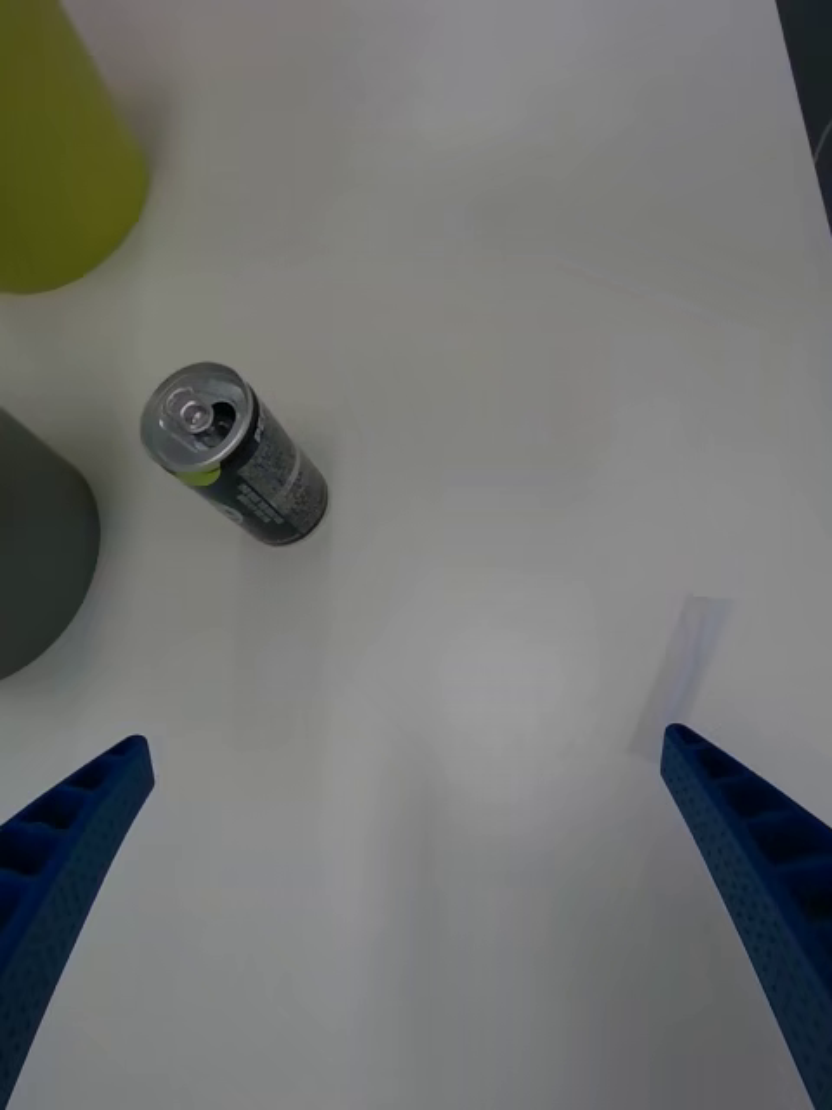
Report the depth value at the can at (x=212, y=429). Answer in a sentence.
Seen from the camera, the can at (x=212, y=429) lies at a depth of 29.1 cm.
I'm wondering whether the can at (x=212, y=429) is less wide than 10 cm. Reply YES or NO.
YES
